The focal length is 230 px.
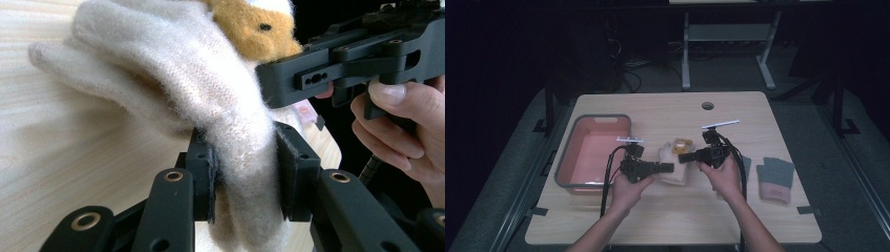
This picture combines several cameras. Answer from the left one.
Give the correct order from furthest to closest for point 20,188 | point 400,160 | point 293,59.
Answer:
1. point 400,160
2. point 20,188
3. point 293,59

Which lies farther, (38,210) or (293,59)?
(38,210)

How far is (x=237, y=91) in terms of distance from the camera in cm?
8.6

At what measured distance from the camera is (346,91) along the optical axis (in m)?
0.160

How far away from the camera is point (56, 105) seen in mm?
160

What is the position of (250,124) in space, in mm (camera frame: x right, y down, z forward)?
(10, -1, 85)

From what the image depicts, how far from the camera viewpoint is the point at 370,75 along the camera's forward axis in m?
0.116

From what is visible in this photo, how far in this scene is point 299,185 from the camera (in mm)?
75

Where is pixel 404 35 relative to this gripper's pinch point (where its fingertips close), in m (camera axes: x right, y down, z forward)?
(0.084, -0.054, 0.003)

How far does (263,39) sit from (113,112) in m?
0.144

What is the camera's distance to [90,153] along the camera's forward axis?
0.530 feet

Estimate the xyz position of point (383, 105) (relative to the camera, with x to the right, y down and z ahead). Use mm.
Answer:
(93, -12, 131)

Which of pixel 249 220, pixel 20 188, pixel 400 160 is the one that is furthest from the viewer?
pixel 400 160

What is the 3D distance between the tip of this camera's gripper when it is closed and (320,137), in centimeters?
36.0

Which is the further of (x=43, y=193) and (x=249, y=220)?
(x=43, y=193)

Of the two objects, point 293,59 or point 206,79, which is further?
point 293,59

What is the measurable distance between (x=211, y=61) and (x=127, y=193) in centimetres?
12.7

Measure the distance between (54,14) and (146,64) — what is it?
0.557 feet

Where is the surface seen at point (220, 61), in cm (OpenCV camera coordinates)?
(-0.1, -2.5, 8.7)

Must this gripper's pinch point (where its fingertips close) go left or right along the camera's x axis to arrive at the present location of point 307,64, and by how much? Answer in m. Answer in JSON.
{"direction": "right", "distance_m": 0.034}

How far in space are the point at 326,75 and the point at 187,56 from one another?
0.076 m

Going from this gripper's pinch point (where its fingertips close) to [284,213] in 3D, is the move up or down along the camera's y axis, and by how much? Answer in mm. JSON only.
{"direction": "down", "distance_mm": 25}

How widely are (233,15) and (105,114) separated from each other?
0.450ft

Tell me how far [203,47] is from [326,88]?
2.94 inches

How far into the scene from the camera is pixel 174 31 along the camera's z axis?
87 millimetres

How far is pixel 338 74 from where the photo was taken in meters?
0.118

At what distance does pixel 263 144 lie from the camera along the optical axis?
0.086 m
